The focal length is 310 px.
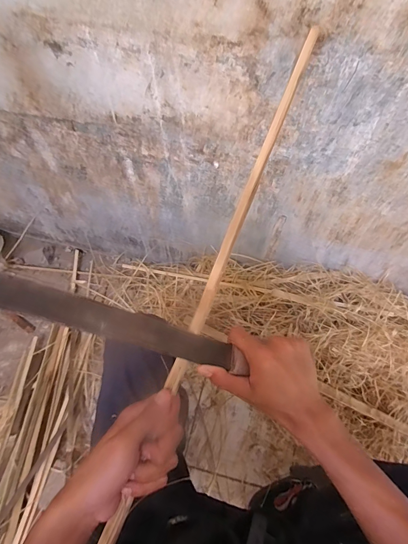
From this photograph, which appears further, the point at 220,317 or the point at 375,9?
the point at 220,317

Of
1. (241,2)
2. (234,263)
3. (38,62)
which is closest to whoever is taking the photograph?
(241,2)

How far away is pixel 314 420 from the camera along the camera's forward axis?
355 millimetres

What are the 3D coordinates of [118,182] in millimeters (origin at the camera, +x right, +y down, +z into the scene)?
(-236, -252, 889)

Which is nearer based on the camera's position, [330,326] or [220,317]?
[330,326]

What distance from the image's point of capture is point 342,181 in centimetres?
68.3

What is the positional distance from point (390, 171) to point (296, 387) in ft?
1.712

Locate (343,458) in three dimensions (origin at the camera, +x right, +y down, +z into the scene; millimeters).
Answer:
(156, 207, 346)

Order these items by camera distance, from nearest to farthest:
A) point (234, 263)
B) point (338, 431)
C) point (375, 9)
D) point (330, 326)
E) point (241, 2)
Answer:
point (338, 431), point (375, 9), point (241, 2), point (330, 326), point (234, 263)

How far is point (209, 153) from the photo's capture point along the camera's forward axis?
28.39 inches

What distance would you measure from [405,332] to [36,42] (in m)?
1.106

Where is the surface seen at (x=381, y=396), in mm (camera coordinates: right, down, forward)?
(496, 346, 856)

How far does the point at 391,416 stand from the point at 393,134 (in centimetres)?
73.5

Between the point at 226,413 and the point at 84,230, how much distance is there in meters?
0.777

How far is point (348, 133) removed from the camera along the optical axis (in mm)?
591

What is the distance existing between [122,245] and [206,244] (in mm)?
337

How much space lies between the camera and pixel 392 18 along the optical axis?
431 mm

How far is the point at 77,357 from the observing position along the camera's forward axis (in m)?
1.016

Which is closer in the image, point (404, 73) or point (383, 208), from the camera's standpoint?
point (404, 73)

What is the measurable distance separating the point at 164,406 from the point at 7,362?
912 millimetres

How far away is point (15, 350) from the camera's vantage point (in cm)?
105.7

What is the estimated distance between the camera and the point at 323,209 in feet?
2.516

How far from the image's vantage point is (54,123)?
77.5 centimetres
